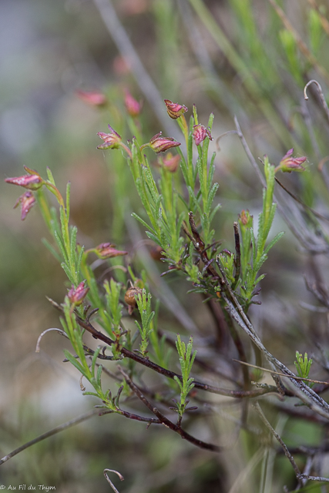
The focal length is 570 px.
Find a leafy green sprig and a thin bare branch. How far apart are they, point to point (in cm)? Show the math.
Leafy green sprig: pixel (185, 375), depth ≈ 14.6 cm
Thin bare branch: pixel (166, 420), depth ≈ 15.1 cm
Gap in the image plane ≈ 1.4 cm
Depth gap = 15.1 − 14.6 = 0.5 cm
Total distance = √(gap in the image plane² + depth gap²) = √(1.4² + 0.5²) = 1.5 cm
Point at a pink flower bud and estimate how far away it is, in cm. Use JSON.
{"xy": [27, 181], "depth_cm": 14.3}
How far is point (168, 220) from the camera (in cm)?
14.5
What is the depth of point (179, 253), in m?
0.148
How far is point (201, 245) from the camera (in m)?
0.148
